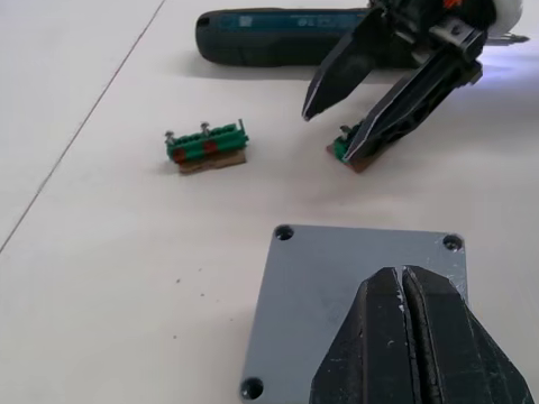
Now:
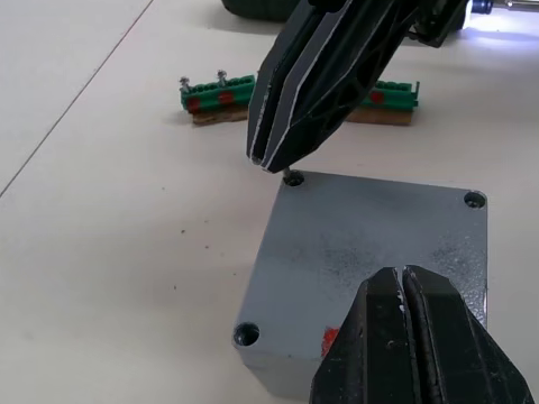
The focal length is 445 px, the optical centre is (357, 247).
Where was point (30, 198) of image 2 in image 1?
[27, 257]
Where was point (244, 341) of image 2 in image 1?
[250, 395]
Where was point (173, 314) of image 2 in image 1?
[176, 364]
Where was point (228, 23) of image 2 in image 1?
[206, 70]
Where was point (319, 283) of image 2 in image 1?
[315, 334]
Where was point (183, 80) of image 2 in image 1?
[168, 133]
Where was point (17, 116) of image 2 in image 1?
[6, 175]
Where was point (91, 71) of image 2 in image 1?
[76, 125]
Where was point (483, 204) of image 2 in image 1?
[461, 246]
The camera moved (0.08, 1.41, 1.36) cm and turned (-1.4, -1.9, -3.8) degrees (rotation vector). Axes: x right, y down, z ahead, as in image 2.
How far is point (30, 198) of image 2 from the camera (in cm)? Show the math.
In image 1: (27, 257)
Lens distortion: too large to triangulate
Depth ≈ 23.4 cm
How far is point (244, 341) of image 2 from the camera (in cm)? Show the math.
In image 1: (250, 395)
Lens distortion: small
Without the rotation = (250, 395) rotated by (1.4, 1.9, 3.8) degrees = (257, 375)
Disparity in y = 375 - 341 = 34 px
Pixels from centre = 375 - 247 = 128 px
Depth = (focal length × move down - pixels from centre × move ahead) / disparity = (445 × 1.41 - 128 × 1.36) / 34 = (627.45 - 174.08) / 34 = 453.37 / 34 = 13.3 cm
